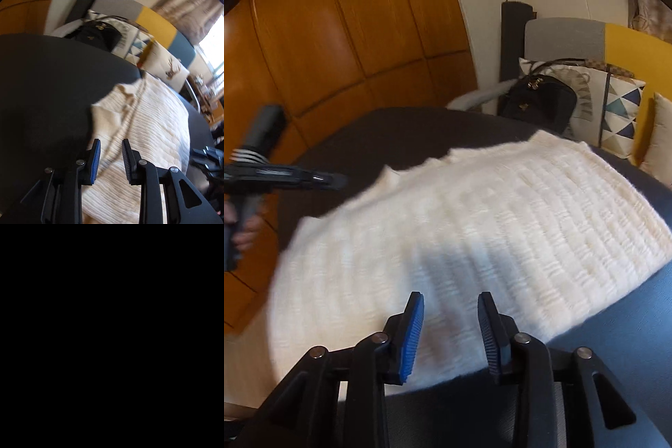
camera-to-surface at x=305, y=161 distance: 22.8 in
camera-to-surface at x=503, y=269 distance: 5.6 in
camera-to-dark round table at pixel x=399, y=137 distance: 17.7 in
camera-to-black handbag at pixel x=538, y=96 distance: 22.0 in
